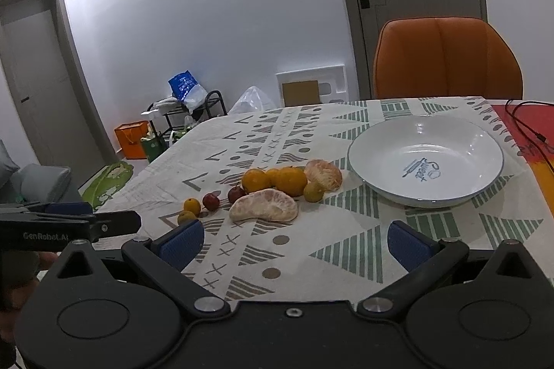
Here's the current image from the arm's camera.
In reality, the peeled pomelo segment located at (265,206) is 4.0 centimeters wide.
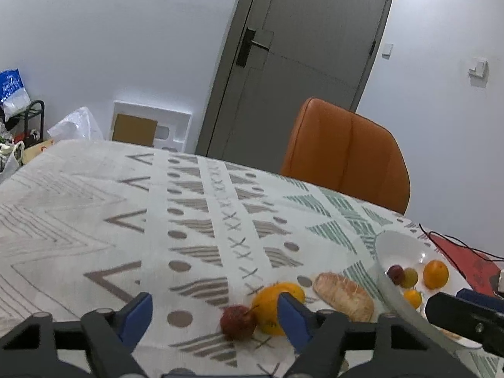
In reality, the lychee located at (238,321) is 2.6 centimeters wide.
